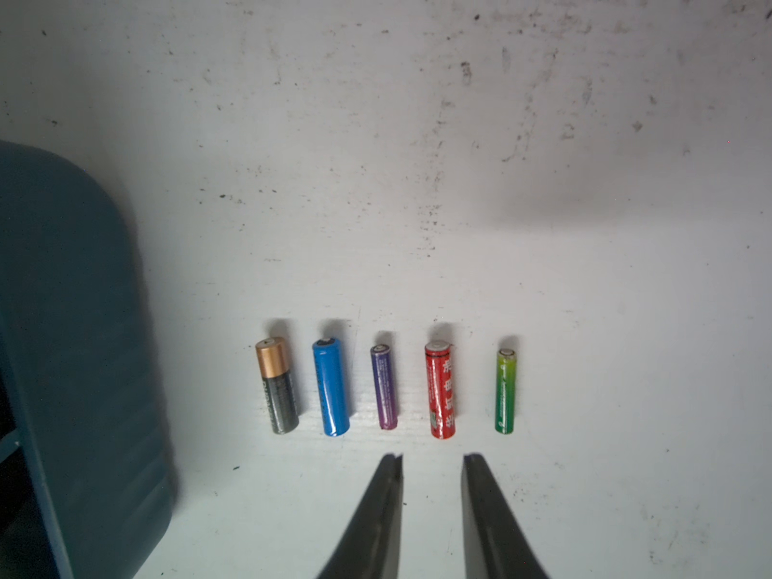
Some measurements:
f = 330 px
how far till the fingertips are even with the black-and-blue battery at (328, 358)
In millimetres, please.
about 69 millimetres
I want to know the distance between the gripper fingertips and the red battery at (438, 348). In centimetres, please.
about 7.2 centimetres
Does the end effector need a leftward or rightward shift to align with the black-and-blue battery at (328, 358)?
left
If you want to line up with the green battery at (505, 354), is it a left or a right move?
right
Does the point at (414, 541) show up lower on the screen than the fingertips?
yes
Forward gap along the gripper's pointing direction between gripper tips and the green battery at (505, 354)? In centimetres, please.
about 7.2 centimetres
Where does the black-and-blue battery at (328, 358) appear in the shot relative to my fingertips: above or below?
above
